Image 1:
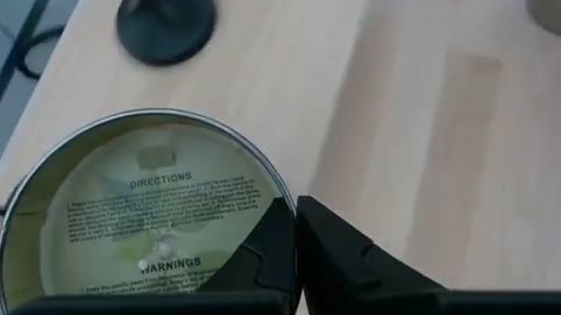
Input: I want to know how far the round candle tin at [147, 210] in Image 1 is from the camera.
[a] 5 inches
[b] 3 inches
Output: [a]
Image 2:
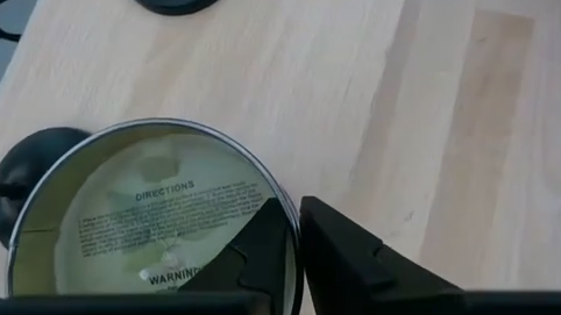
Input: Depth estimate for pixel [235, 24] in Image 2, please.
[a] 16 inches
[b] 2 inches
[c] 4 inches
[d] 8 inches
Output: [d]
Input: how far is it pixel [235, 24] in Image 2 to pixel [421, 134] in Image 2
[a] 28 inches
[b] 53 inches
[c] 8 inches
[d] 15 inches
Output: [c]
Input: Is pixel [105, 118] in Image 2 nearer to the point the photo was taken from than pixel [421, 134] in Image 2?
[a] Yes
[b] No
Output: [a]
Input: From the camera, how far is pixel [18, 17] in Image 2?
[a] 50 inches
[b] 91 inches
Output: [a]
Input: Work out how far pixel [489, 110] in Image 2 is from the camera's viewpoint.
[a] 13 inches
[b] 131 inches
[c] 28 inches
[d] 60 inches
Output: [a]
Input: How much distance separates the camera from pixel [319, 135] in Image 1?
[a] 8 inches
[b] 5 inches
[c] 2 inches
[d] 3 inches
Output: [a]
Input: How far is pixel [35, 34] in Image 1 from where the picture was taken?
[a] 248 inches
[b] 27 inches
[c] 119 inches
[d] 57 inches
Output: [d]
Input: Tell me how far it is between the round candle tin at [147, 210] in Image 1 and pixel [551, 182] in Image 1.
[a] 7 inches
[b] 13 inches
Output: [b]
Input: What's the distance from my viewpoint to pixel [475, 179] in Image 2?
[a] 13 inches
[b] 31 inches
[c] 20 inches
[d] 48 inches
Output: [a]
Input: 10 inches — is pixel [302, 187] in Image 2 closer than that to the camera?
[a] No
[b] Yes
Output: [b]
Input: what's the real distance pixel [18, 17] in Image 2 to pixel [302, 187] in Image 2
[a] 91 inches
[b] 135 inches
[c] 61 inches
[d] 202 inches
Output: [c]
